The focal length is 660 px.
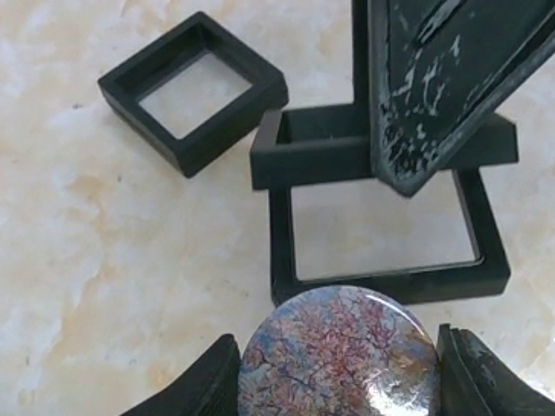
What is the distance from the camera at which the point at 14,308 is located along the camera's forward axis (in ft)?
1.014

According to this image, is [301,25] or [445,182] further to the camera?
[301,25]

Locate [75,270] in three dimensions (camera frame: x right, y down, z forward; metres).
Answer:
(-0.092, 0.029, 0.315)

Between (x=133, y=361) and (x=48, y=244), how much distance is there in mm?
80

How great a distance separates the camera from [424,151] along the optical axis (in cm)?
15.6

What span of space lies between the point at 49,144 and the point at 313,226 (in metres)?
0.153

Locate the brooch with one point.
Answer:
[340,392]

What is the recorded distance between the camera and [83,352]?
0.290m

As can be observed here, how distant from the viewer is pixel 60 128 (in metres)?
0.368

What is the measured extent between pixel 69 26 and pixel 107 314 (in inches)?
7.83

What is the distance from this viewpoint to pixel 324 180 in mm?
177

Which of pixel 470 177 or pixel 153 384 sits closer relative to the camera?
pixel 470 177

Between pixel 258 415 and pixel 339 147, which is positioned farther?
pixel 339 147

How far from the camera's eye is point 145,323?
0.292 meters

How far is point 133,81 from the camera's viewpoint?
0.359 metres

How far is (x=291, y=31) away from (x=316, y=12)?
0.063 feet

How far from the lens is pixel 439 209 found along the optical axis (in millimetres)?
298

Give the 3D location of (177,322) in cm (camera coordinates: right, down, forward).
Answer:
(-4.3, 5.0, 29.0)
